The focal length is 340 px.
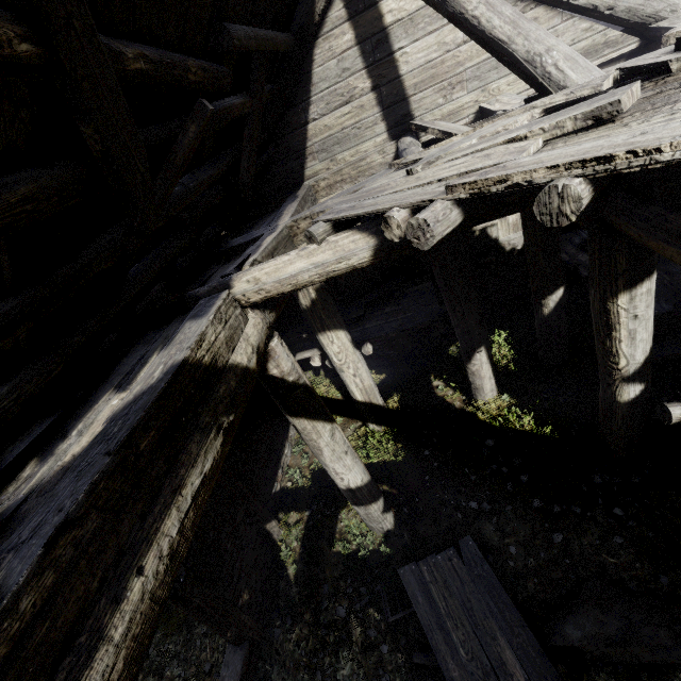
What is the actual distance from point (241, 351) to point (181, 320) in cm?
82

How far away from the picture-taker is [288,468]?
28.2 feet

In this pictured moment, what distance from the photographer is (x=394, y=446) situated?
7.31 metres

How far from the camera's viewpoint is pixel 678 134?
1.48 meters

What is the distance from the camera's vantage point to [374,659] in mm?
5930

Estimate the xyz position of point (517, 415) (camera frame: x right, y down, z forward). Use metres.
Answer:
(3.46, 1.47, 6.66)

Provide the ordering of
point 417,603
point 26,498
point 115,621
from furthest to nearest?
point 417,603
point 26,498
point 115,621

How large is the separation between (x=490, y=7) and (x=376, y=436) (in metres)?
6.90

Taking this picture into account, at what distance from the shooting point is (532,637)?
4.91 metres

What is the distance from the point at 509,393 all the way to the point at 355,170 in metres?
5.71

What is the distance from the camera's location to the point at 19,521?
6.67 feet

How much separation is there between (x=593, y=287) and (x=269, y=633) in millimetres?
8391

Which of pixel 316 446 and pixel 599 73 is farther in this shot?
pixel 316 446

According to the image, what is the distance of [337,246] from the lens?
11.0 ft

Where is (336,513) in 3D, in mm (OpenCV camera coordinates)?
(-79, 3660, 7207)

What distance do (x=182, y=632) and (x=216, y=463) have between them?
7.99 metres

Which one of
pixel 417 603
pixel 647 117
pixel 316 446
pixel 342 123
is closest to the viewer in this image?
pixel 647 117

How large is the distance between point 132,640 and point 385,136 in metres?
7.70

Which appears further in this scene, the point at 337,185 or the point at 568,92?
the point at 337,185

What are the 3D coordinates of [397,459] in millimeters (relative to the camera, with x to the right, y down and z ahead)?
(1176, 2450, 7031)

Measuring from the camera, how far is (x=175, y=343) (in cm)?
296

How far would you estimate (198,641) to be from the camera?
7395 millimetres

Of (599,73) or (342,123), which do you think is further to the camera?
(342,123)
